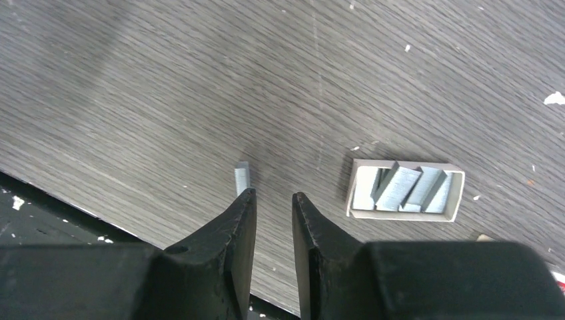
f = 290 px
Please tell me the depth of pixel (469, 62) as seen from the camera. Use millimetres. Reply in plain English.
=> Depth: 144 millimetres.
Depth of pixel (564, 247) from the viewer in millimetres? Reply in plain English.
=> It's roughly 173 millimetres from the lens.
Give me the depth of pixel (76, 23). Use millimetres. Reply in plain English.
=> Roughly 143 millimetres.
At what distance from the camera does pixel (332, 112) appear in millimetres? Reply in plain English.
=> Estimated at 153 millimetres.
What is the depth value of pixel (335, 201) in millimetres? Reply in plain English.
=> About 168 millimetres from the camera.
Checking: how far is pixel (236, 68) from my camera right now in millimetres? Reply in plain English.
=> 148 millimetres.
